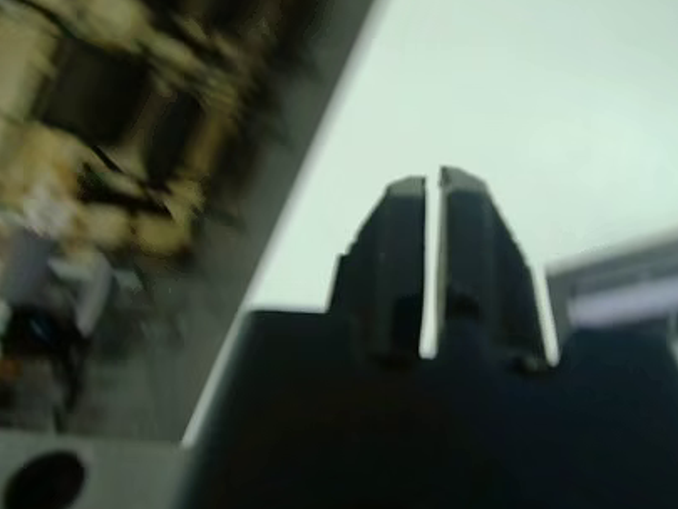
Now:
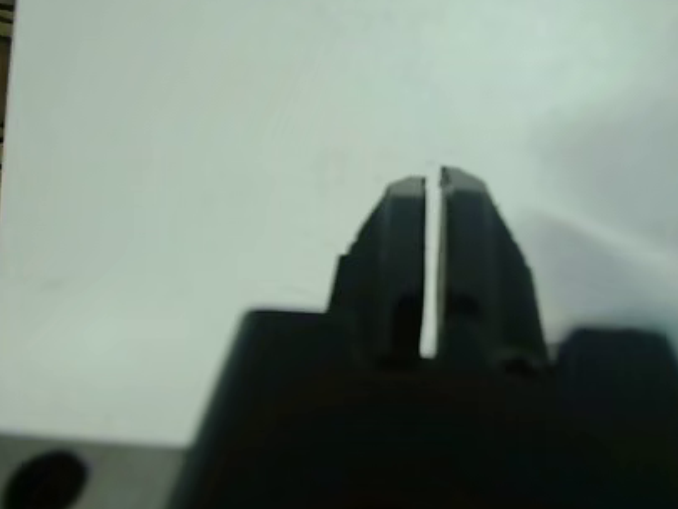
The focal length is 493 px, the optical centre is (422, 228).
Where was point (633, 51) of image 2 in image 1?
out of view
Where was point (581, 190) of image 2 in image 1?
out of view
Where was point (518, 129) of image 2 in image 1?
out of view
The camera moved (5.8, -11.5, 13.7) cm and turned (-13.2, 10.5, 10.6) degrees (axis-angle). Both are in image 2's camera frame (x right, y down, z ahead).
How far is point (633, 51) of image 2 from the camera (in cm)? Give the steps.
Same point in image 1: out of view, so can't triangulate
Depth by eye: about 13.6 cm
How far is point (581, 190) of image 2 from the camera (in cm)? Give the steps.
Same point in image 1: out of view, so can't triangulate
Depth by eye: about 14.5 cm
